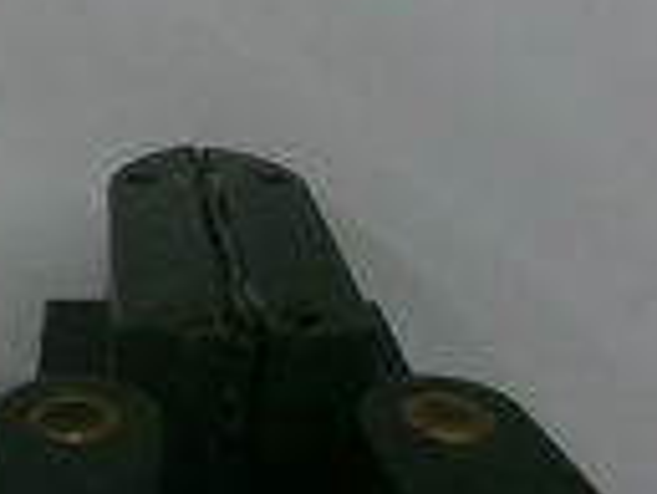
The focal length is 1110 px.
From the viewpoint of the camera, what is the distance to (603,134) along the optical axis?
0.138 meters

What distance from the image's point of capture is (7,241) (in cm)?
11.3

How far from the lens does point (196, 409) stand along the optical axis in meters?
0.076

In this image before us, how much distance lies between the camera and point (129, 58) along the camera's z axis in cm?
12.1

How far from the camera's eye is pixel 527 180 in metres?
0.134

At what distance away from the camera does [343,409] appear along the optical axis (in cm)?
7.7

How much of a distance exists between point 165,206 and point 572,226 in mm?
60

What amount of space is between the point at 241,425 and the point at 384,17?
0.068m

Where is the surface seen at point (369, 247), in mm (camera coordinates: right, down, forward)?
(4, 0, 126)

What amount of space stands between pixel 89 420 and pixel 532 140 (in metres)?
0.081

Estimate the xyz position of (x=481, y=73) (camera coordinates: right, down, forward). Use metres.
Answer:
(0.017, -0.020, 0.134)

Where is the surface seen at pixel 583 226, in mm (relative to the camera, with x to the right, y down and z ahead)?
(28, -3, 135)

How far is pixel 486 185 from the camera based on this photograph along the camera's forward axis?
0.132m

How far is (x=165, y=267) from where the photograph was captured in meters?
0.082

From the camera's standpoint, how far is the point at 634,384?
13.4 cm
